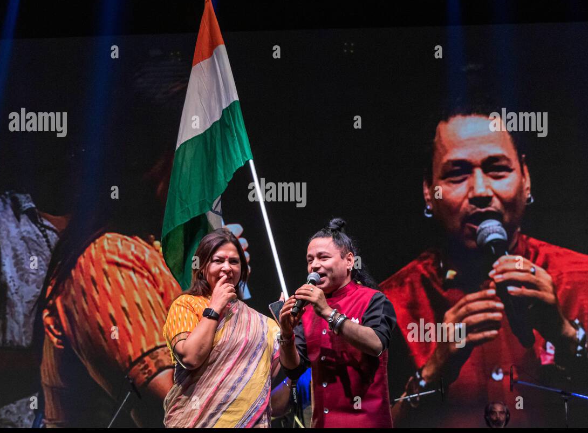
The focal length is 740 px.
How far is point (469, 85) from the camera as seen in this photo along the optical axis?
4.88m

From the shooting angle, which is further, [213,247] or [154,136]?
[154,136]

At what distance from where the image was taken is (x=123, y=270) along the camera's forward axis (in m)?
4.96

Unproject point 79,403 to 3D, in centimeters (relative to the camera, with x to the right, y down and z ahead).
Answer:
(-143, 124, 488)

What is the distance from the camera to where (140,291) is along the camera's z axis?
16.3 ft

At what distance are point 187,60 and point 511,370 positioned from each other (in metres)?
2.96

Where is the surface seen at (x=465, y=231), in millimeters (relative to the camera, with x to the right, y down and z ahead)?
(1118, 100, 4831)

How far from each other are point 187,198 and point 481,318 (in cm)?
218

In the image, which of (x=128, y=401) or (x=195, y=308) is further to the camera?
(x=128, y=401)

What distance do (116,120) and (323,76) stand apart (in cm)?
145

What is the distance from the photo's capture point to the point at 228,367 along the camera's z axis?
102 inches

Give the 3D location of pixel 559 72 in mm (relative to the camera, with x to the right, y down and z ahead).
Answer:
(1744, -950, 4887)

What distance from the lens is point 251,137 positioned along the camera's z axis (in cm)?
497

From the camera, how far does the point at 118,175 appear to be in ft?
16.4

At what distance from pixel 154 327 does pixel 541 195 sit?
8.85 ft

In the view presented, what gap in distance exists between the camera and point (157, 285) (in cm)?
496

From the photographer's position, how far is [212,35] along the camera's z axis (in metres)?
3.95

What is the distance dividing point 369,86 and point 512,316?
1767 mm

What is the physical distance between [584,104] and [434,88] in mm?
980

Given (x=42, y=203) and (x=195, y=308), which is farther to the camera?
(x=42, y=203)

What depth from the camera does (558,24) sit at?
4899 mm
